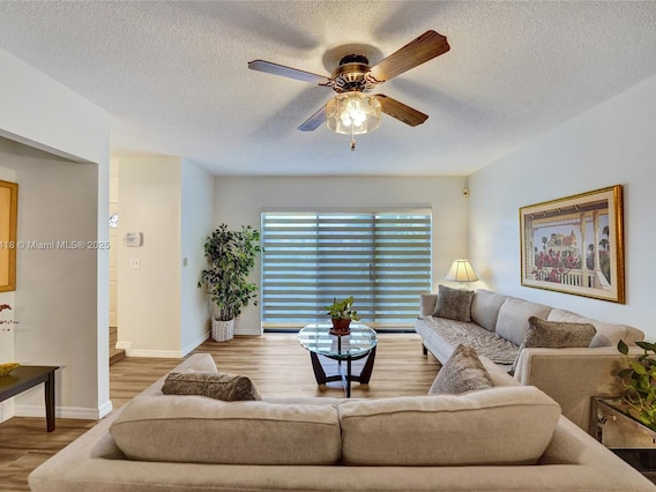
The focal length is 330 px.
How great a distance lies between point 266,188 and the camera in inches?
203

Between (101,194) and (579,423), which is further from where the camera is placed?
(101,194)

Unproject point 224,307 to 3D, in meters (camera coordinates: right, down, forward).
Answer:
(-1.50, 0.90, 4.82)

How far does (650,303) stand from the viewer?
216 cm

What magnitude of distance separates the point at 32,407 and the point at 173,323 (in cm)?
153

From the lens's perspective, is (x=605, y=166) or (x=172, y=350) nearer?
(x=605, y=166)

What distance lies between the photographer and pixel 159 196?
13.4 ft

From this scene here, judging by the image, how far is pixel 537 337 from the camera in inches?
84.0

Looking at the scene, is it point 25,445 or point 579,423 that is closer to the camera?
point 579,423

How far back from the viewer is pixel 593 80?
217cm

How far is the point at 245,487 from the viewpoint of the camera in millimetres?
913

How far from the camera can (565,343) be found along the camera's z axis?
2.09 meters

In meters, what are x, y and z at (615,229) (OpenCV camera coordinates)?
(2.09, -0.12, 2.39)

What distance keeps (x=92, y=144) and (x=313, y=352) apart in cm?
247

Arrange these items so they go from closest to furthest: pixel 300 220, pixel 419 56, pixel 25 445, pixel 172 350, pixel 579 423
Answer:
1. pixel 419 56
2. pixel 579 423
3. pixel 25 445
4. pixel 172 350
5. pixel 300 220

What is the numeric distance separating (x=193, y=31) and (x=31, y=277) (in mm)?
2312

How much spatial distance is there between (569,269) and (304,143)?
2760 mm

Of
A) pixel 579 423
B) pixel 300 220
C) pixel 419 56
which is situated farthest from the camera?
pixel 300 220

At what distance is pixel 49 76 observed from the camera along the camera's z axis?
7.12ft

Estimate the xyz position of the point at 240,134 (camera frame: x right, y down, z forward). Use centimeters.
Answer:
(-85, -108, 322)

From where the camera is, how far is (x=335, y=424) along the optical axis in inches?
41.1

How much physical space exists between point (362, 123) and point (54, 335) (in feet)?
9.30

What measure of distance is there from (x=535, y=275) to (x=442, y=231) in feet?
6.11
